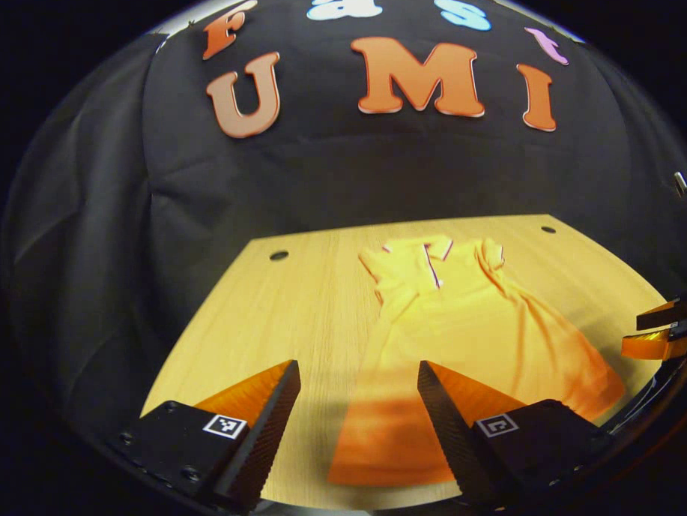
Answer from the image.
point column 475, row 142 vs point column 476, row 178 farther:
Point column 476, row 178
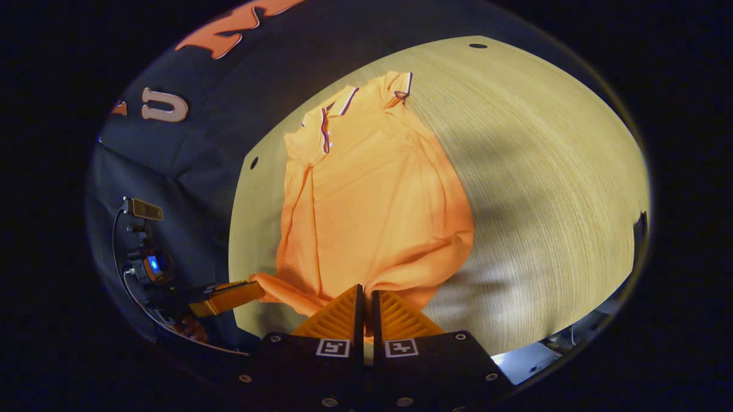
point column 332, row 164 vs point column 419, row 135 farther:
Point column 332, row 164
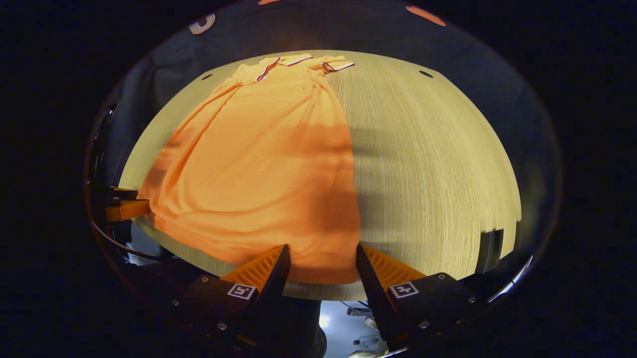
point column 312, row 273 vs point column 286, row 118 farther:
Point column 286, row 118
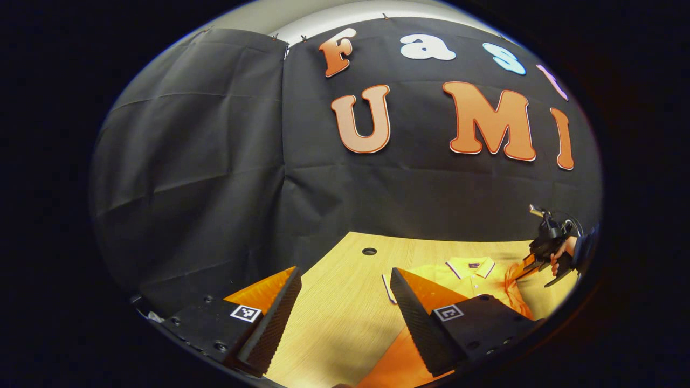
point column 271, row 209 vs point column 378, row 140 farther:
Point column 271, row 209
